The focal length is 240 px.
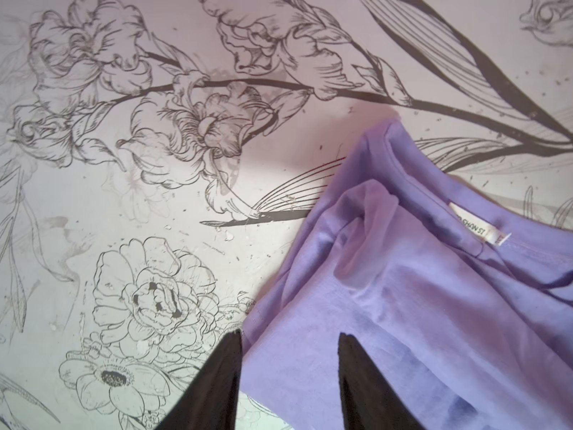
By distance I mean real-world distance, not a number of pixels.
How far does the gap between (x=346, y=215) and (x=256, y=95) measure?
0.10 meters

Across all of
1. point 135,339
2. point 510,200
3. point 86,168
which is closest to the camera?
point 510,200

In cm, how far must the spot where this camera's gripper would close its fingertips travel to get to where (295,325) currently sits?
6.3

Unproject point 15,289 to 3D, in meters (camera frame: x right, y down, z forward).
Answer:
(-0.229, 0.059, 0.209)

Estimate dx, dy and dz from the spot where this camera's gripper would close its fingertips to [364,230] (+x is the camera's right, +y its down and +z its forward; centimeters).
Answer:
(4.4, -4.0, 4.7)

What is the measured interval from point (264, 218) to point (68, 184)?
15.2 cm

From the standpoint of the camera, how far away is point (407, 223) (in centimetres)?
13.4

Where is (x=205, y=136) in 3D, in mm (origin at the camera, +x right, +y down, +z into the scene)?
(-58, -53, 174)

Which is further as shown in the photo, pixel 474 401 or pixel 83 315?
pixel 83 315

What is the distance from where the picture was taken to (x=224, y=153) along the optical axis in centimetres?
17.5

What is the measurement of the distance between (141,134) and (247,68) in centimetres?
8.9

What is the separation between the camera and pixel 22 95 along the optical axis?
0.18 meters

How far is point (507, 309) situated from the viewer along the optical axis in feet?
0.47

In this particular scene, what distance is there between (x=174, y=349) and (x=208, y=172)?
0.14 meters

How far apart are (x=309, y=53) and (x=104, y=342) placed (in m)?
0.27

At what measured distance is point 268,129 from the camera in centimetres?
16.9

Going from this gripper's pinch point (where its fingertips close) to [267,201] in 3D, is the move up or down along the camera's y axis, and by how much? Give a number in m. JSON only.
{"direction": "up", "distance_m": 0.059}

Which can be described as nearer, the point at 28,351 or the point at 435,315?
the point at 435,315

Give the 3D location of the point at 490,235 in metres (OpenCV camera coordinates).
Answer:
(0.141, 0.013, 0.164)

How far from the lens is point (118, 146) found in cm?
18.0

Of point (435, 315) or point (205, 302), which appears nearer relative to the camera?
point (435, 315)

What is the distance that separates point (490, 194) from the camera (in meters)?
0.17

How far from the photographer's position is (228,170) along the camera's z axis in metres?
0.18

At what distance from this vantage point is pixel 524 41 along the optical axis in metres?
0.15

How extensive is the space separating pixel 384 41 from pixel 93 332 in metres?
0.31

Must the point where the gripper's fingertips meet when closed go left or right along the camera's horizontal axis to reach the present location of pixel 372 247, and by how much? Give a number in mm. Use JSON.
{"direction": "right", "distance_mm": 45}

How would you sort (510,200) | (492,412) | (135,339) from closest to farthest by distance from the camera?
1. (492,412)
2. (510,200)
3. (135,339)
